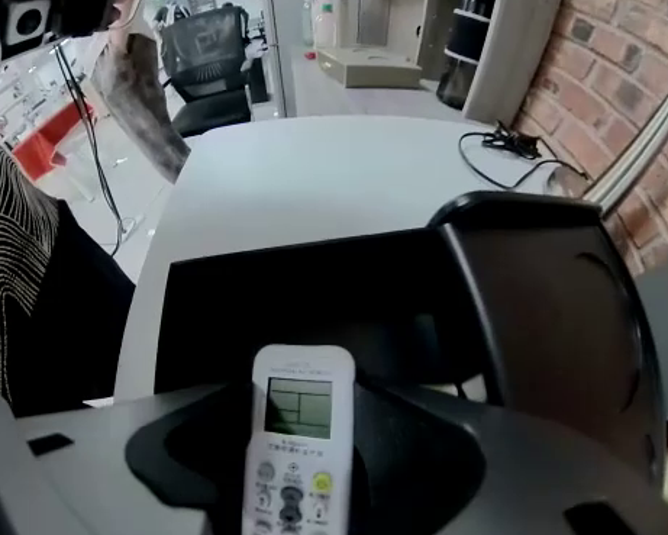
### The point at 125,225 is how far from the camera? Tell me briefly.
Roughly 43.6 inches.

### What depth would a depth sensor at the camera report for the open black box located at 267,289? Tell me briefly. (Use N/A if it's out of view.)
Estimated at 4.3 inches.

